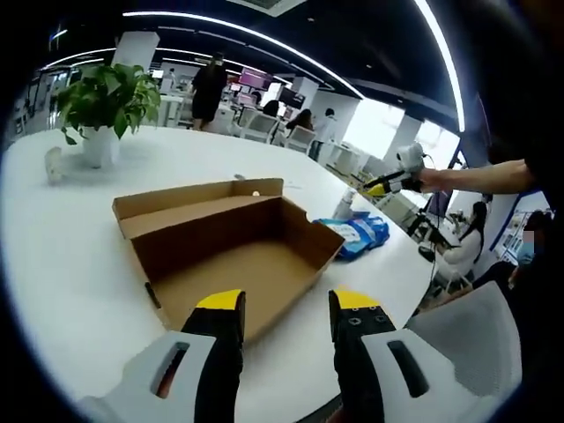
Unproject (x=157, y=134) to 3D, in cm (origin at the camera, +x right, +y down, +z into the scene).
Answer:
(-62.1, -35.4, 66.2)

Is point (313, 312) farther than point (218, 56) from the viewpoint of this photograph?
No

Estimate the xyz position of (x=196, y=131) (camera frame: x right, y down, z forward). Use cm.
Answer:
(-52.2, -43.6, 88.6)

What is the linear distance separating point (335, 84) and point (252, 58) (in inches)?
116.93

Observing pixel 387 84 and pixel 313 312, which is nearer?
pixel 313 312

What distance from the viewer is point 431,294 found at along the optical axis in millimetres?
1348

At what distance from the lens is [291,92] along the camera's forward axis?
3.415 meters

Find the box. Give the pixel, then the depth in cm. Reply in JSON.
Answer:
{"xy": [248, 264], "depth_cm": 30.0}

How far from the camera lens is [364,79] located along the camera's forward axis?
13.039 feet

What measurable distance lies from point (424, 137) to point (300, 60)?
407.0cm

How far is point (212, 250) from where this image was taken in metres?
0.279

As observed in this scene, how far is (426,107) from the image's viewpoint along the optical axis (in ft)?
10.697

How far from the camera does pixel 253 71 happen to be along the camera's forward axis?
8.766ft

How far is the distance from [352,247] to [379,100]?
6005mm

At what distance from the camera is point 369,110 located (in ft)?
15.815

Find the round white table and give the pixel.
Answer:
(62,230)

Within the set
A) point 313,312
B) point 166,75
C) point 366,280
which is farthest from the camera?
point 166,75

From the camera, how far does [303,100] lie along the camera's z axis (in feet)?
11.893

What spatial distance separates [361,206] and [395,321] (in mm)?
589
